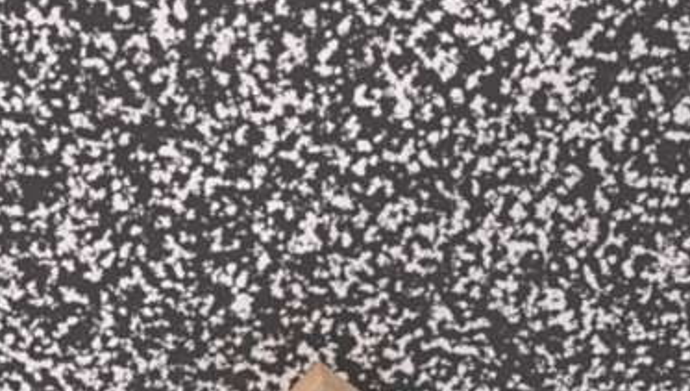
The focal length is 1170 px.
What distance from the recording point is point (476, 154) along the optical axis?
0.193m

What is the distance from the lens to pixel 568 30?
18.8 cm

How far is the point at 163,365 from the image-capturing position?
199 mm

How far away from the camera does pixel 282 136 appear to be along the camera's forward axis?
189 millimetres

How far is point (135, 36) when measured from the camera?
0.182 m

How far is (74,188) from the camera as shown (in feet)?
0.618
